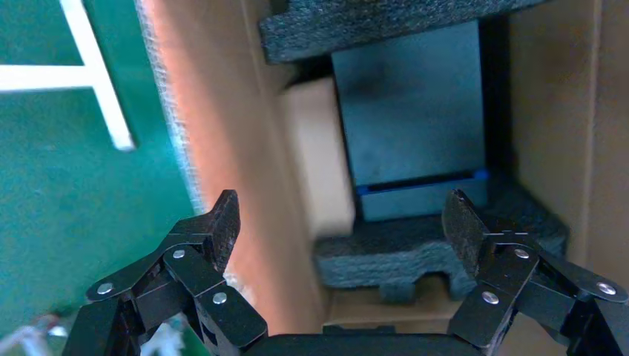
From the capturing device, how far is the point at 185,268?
100 mm

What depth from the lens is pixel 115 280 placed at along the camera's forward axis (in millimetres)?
97

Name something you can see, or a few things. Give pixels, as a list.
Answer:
- small box (321, 159)
- dark blue-grey block (411, 112)

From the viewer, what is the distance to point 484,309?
0.264 ft

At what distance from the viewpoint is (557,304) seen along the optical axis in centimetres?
9.5

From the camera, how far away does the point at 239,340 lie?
7.5cm

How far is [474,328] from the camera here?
0.246ft

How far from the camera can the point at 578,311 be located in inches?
3.66

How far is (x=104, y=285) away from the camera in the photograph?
0.095 metres
